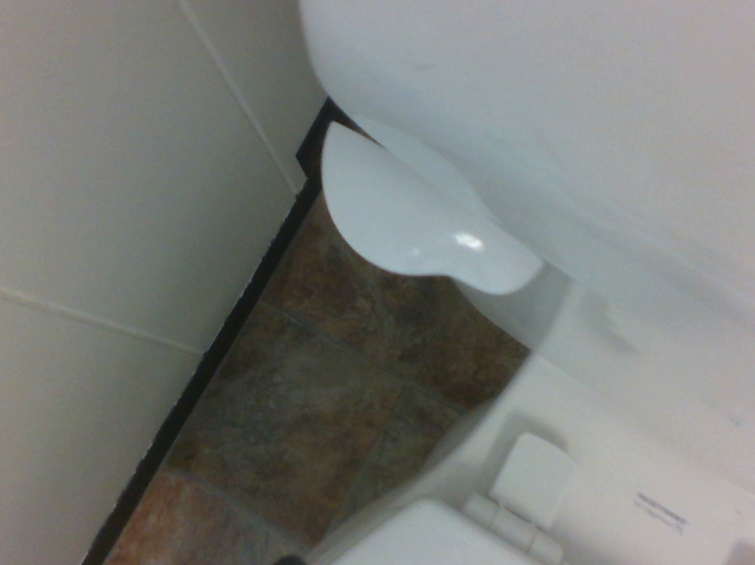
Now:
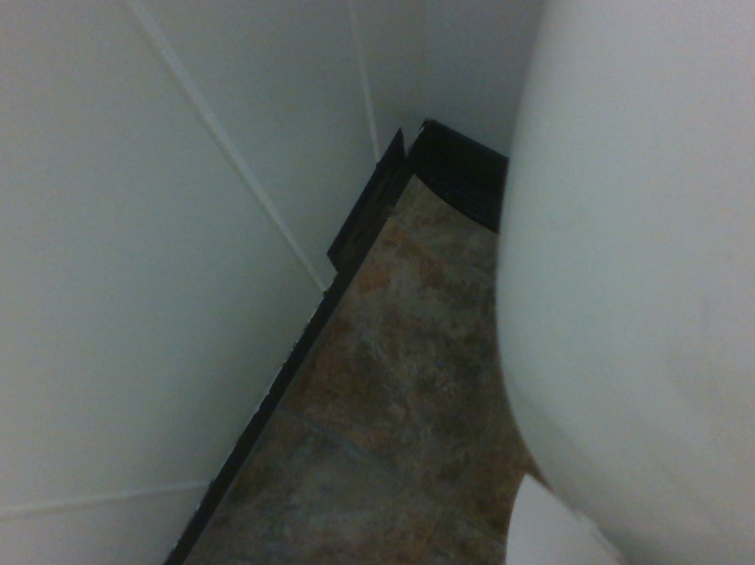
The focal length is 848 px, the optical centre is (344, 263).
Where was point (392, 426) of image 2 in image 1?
[359, 316]
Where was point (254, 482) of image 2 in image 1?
[243, 365]
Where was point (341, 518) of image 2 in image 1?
[317, 392]
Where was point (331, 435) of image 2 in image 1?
[308, 324]
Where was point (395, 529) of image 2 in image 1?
[362, 400]
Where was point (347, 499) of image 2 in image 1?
[322, 377]
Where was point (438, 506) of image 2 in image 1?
[398, 381]
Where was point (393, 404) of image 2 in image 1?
[360, 298]
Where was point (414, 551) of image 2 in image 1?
[378, 418]
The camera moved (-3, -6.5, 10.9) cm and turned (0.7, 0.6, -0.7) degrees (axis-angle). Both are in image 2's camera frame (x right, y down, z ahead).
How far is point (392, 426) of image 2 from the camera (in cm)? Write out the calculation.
In image 1: (359, 316)
Lens distortion: small
Without the rotation = (359, 316) rotated by (-0.7, -0.6, 0.7) degrees = (349, 327)
Shift in y = 327 - 426 = -99 px
Pixels from centre = 327 - 263 = 64 px
Depth = (focal length * move down - pixels from centre * move ahead) / shift = (848 * (-6.5) - 64 * 10.9) / (-99) = (-5512 - 697.6) / (-99) = -6209.6 / (-99) = 62.7 cm
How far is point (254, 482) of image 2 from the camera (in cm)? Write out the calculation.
In image 1: (243, 365)
Lens distortion: small
Without the rotation = (243, 365) rotated by (-0.7, -0.6, 0.7) degrees = (233, 374)
Shift in y = 374 - 482 = -108 px
Pixels from centre = 374 - 263 = 111 px
Depth = (focal length * move down - pixels from centre * move ahead) / shift = (848 * (-6.5) - 111 * 10.9) / (-108) = (-5512 - 1209.9) / (-108) = -6721.9 / (-108) = 62.2 cm
